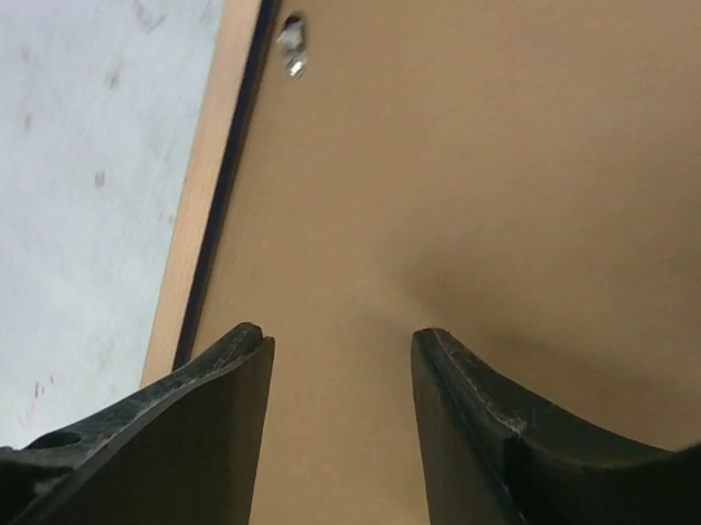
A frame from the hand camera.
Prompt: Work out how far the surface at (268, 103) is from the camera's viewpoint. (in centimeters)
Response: 21.7 centimetres from the camera.

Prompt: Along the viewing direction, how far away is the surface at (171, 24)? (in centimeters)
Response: I'd say 23.4 centimetres.

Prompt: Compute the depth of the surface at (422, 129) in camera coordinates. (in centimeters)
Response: It's about 19.1 centimetres away.

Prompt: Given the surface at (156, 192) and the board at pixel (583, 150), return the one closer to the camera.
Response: The board at pixel (583, 150).

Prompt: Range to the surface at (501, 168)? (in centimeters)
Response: 18.1 centimetres from the camera.

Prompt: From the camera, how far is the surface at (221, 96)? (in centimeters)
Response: It's roughly 22.3 centimetres from the lens.

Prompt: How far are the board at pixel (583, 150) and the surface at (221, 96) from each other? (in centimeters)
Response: Estimated: 13.6 centimetres.

